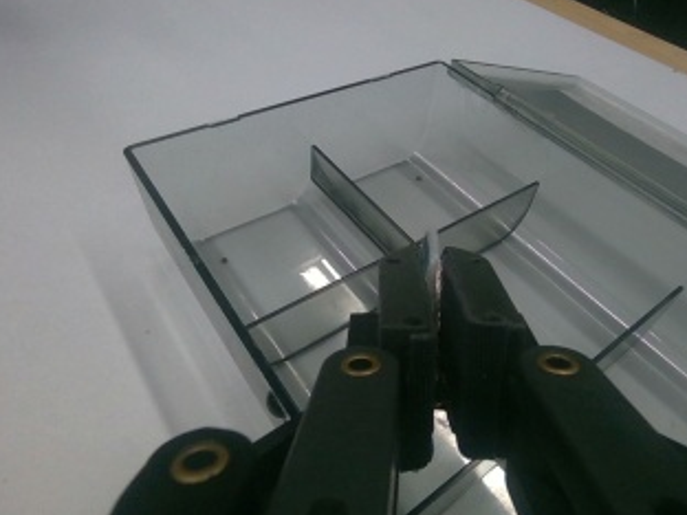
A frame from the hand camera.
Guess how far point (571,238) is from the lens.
16.8 centimetres
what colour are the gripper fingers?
The gripper fingers are black.
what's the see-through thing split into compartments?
It's a clear plastic organizer box.
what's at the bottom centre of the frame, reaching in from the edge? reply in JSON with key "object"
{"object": "robot gripper"}
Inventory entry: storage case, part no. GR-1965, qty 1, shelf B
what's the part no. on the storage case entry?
GR-1965
